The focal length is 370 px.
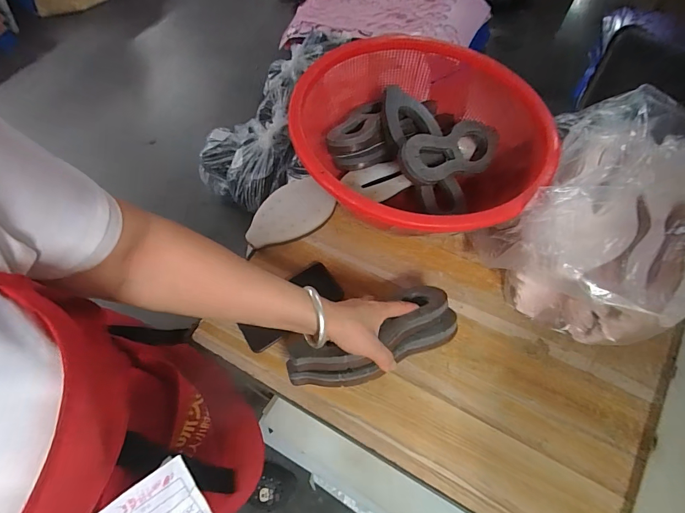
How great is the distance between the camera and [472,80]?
0.654 meters

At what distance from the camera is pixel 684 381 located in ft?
1.546

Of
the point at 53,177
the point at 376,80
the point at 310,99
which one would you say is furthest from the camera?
the point at 376,80

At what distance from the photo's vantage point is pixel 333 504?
1006mm

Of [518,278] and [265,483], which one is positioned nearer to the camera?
[518,278]

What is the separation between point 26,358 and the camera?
178mm

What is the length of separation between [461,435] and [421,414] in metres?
0.054

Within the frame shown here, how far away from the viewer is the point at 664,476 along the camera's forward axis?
0.425m

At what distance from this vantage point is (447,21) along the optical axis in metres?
1.759

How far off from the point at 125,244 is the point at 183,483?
0.186 metres

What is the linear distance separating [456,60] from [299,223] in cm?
40.0

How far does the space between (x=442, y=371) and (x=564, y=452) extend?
16.7 centimetres

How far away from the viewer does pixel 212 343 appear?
21.57 inches

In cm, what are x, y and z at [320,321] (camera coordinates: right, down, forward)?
(-2.4, 7.0, 39.6)

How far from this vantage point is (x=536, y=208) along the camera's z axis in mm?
466

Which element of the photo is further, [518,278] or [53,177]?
[518,278]

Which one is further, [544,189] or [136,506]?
[544,189]

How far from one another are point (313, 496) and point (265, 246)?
786 mm

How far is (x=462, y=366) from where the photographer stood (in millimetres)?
510

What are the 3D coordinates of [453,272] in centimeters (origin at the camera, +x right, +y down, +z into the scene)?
(17.7, 2.5, 58.4)

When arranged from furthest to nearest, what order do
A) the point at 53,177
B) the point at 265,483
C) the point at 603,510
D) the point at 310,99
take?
the point at 265,483 → the point at 310,99 → the point at 603,510 → the point at 53,177

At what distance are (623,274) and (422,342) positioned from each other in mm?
250

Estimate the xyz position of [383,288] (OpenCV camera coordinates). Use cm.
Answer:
(6.4, 4.9, 56.8)
